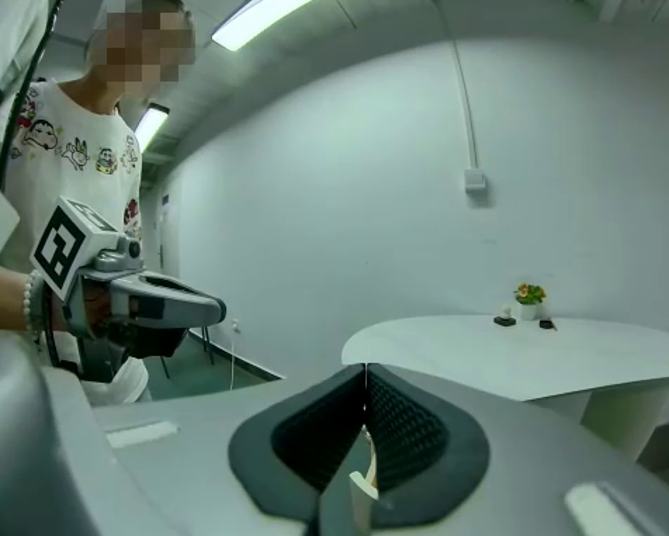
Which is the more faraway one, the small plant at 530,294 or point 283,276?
point 283,276

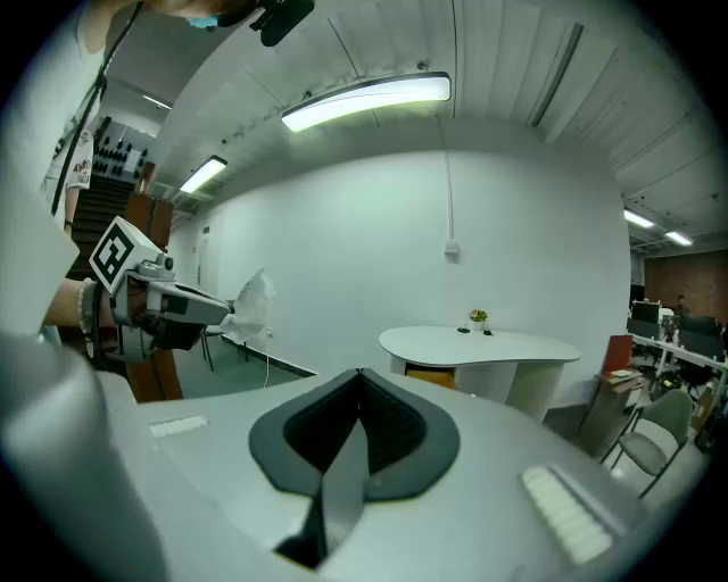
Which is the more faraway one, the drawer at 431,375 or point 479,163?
point 479,163

